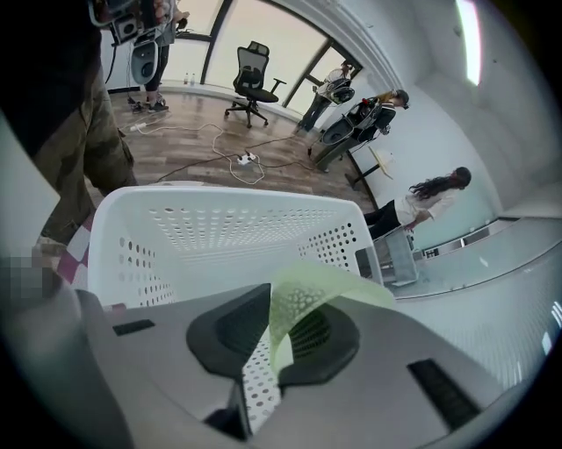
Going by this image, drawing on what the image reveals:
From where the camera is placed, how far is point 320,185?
1.954m

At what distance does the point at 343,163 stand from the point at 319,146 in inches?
31.46

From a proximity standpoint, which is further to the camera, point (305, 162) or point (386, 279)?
point (305, 162)

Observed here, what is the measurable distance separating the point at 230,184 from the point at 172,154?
683 millimetres

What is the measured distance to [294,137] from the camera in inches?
85.64

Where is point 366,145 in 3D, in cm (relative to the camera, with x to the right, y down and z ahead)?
(216.1, -193.0, 268.1)

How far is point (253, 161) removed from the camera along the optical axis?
1.454 metres

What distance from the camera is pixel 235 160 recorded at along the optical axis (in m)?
1.336

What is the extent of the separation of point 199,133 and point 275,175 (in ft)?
3.447

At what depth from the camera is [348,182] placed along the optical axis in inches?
99.68

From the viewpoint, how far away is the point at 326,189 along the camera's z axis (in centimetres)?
198.4

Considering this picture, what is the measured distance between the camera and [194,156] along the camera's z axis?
111.4 cm

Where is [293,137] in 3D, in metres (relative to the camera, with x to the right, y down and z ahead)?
(0.248, -1.549, 2.158)

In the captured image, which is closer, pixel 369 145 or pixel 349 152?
pixel 369 145

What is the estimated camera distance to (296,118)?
247.5cm

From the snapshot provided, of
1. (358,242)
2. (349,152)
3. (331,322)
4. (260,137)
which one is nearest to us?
(331,322)

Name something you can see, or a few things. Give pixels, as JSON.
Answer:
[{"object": "pale green cup", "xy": [327, 285]}]

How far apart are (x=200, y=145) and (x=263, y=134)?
0.976 metres
